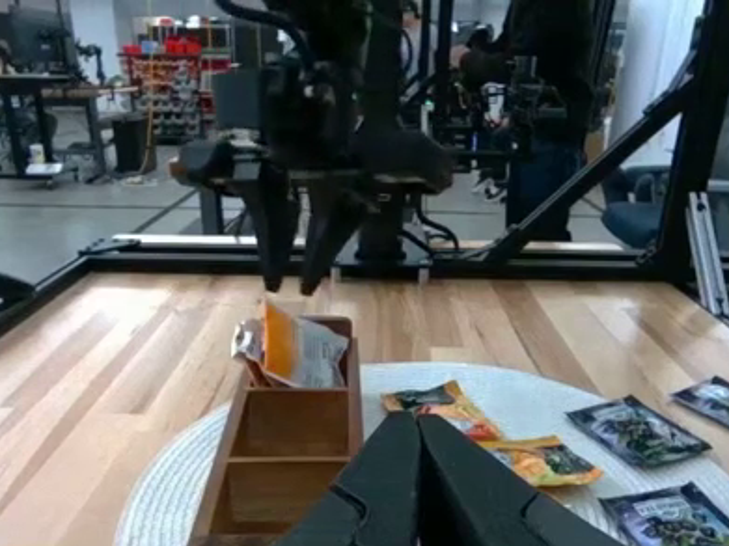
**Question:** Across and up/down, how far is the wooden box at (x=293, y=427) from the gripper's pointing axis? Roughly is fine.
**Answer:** It's 6 cm to the left and 13 cm down.

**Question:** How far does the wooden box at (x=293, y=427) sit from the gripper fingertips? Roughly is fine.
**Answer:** 28 cm in a straight line.

